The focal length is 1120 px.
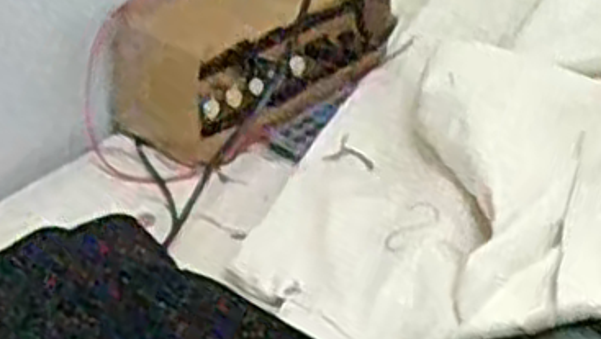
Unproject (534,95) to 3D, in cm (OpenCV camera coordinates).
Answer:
(12.8, -4.0, 61.1)

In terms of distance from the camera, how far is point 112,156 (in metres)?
0.650

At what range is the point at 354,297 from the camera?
51.9cm

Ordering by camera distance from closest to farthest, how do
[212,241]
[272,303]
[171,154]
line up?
1. [272,303]
2. [212,241]
3. [171,154]

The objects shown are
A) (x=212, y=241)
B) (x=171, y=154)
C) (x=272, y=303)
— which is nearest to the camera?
(x=272, y=303)

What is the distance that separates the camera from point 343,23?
2.317 feet

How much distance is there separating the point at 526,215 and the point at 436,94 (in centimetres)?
11.5

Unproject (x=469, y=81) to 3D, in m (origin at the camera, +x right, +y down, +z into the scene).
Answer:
(0.094, -0.049, 0.626)

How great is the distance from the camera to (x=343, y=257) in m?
0.548

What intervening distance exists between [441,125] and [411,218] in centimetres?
6.7

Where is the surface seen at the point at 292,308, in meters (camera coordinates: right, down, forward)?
(-0.004, 0.065, 0.522)

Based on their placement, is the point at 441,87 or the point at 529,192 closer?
the point at 529,192

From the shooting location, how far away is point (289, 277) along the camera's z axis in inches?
21.56

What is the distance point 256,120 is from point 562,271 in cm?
22.9

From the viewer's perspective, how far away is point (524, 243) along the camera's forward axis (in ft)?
1.699

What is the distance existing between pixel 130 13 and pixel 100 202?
0.123 m

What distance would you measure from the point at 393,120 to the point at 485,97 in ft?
0.198

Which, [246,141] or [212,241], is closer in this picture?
[212,241]

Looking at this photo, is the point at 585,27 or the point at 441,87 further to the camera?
the point at 585,27

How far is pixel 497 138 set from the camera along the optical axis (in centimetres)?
58.1

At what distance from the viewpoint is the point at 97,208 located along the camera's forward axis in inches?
23.34

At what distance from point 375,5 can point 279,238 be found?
20.6cm

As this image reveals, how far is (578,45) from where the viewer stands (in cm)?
67.9
